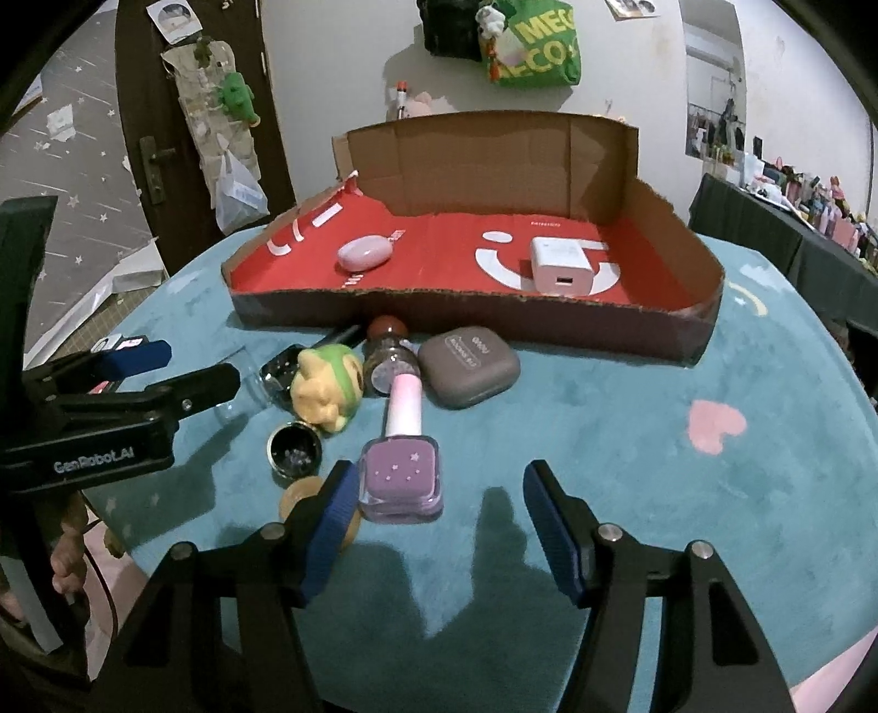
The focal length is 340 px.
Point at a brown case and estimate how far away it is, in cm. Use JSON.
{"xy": [467, 365], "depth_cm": 17.7}
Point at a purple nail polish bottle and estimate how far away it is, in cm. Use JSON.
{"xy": [400, 491], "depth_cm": 13.0}
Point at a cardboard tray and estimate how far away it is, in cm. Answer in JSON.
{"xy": [480, 162], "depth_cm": 34.7}
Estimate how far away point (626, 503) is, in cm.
12.8
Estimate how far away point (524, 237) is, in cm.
33.7
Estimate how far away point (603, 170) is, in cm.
30.8
